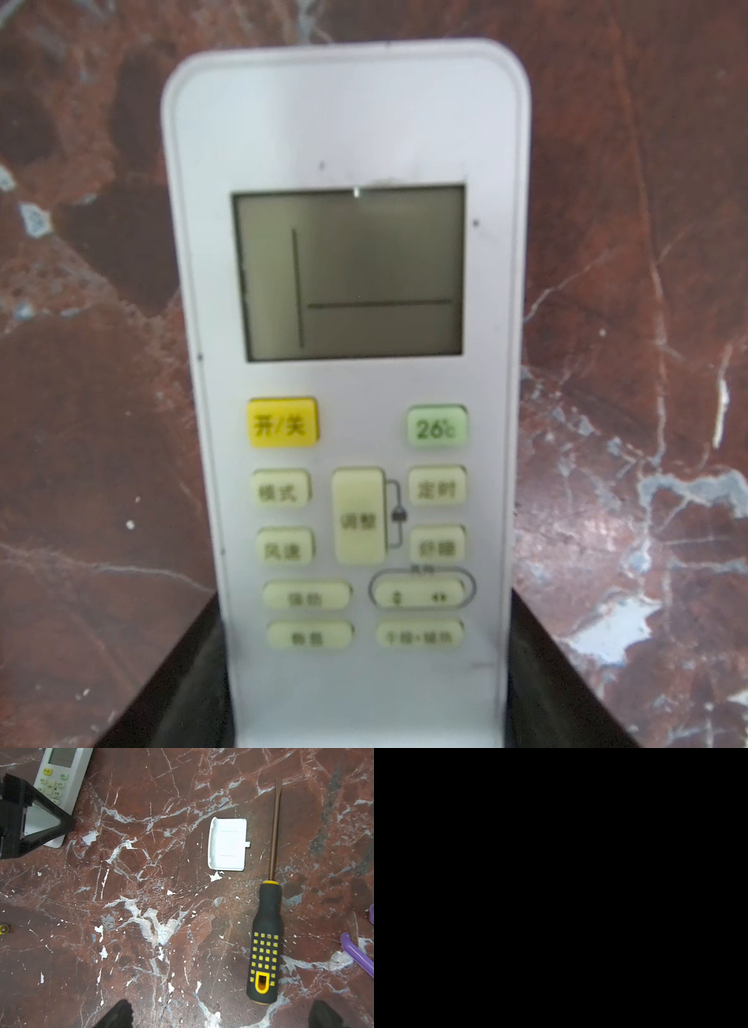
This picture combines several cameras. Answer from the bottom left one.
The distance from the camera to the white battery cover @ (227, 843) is 0.225 m.
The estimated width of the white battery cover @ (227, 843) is 0.041 m.
